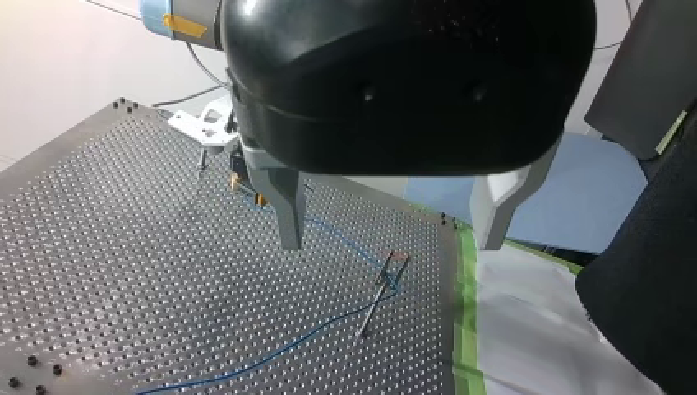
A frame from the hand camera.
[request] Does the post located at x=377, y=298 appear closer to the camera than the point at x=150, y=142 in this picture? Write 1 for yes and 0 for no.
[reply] 1
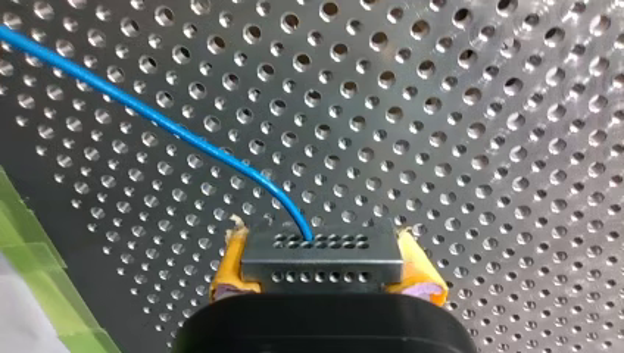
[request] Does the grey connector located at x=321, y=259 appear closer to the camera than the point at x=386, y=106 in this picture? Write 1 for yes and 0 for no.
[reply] 1
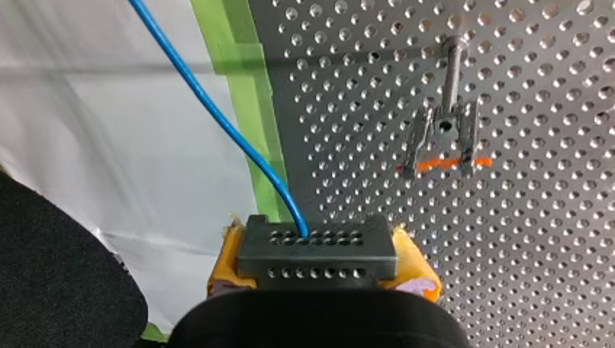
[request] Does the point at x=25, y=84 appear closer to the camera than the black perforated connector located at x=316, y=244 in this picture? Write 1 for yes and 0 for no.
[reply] 0
